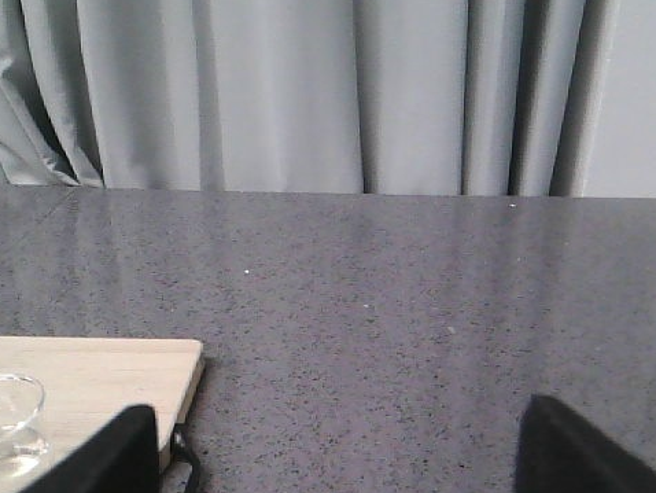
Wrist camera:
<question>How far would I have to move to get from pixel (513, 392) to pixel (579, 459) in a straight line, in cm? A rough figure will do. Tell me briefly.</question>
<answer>37 centimeters</answer>
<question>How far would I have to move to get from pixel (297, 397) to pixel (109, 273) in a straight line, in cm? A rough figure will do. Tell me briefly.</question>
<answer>24 centimeters</answer>
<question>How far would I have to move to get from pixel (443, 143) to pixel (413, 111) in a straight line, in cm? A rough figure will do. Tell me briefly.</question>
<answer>5 centimeters</answer>
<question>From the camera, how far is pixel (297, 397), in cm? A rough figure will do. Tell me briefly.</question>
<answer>Looks like 44 centimeters.</answer>
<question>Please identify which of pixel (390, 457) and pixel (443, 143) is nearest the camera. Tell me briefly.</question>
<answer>Pixel (390, 457), by the look of it.</answer>
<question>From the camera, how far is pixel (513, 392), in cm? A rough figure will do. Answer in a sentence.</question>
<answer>It's about 44 centimeters away.</answer>
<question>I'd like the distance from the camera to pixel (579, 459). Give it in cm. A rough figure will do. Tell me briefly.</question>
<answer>Depth: 9 centimeters.</answer>
